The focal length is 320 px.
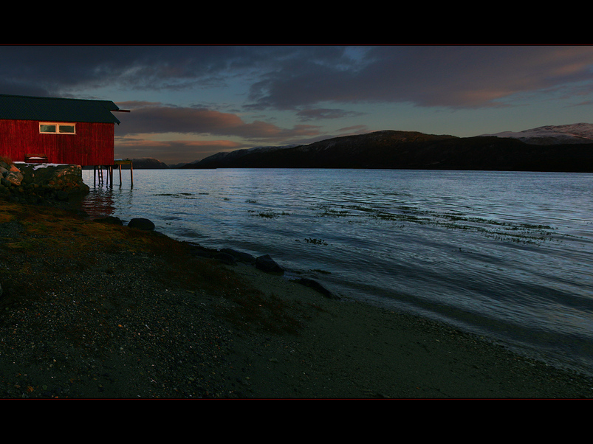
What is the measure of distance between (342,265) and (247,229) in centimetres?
753

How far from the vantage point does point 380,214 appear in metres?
24.0

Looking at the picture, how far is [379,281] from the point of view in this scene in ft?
33.7

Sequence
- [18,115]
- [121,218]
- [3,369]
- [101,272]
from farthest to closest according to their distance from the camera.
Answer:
1. [18,115]
2. [121,218]
3. [101,272]
4. [3,369]

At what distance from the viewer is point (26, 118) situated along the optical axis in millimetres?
29258

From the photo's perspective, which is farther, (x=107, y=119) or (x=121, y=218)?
(x=107, y=119)

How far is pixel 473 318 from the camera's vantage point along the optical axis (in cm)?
799

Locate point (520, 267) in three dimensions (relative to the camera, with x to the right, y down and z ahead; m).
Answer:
(8.12, 1.65, 11.91)

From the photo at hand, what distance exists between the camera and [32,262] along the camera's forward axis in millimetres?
6176

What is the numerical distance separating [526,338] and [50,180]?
34978 millimetres

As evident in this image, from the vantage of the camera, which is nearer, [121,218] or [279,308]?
[279,308]

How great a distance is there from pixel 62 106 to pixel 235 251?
32483 millimetres

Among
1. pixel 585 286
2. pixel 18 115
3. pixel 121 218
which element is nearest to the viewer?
pixel 585 286

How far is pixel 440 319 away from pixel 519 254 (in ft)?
26.8

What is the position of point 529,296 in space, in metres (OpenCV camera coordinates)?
(6.61, 2.12, 9.37)

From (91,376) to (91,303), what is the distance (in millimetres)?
1967

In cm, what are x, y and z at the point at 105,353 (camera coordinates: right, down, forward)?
(-253, 175, 407)

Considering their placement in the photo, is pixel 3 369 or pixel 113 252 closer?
pixel 3 369

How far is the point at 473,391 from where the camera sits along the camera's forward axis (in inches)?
196

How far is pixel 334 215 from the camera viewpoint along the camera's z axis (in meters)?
23.4

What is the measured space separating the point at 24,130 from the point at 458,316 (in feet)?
127

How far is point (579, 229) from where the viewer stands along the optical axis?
20.3m

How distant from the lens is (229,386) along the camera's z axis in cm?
411
